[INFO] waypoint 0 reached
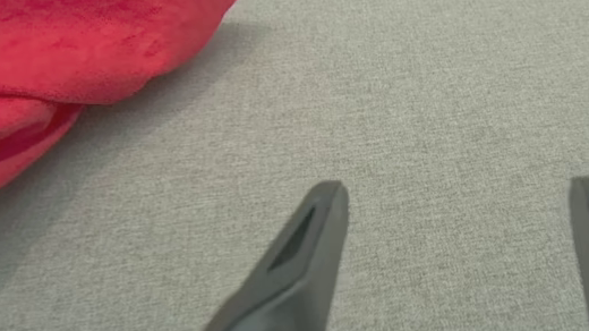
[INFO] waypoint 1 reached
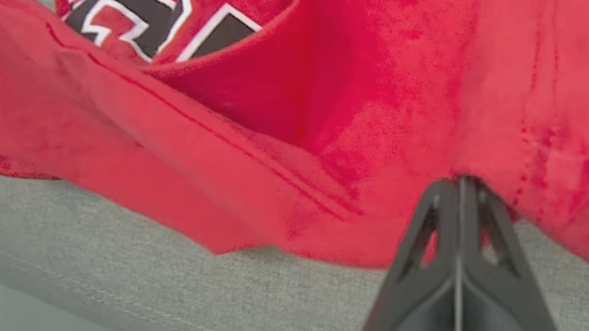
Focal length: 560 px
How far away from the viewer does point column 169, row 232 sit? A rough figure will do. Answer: ~27 cm
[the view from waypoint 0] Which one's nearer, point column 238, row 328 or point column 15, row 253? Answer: point column 238, row 328
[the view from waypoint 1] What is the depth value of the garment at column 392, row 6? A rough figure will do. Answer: ~21 cm
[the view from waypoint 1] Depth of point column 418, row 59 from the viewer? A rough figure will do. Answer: ~20 cm
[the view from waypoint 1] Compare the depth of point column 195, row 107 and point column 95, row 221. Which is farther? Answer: point column 95, row 221
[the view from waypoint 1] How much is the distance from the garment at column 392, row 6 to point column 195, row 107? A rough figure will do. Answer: ~8 cm
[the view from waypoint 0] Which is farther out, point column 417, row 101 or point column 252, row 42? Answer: point column 252, row 42
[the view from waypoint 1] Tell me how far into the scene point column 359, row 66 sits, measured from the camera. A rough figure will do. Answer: ~22 cm
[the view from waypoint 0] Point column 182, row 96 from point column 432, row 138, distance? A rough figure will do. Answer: ~13 cm
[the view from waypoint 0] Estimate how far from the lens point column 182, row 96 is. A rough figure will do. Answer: ~31 cm
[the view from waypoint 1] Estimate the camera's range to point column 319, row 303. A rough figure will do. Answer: ~22 cm
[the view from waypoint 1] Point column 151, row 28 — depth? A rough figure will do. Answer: ~23 cm
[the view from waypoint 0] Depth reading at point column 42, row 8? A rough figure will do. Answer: ~27 cm
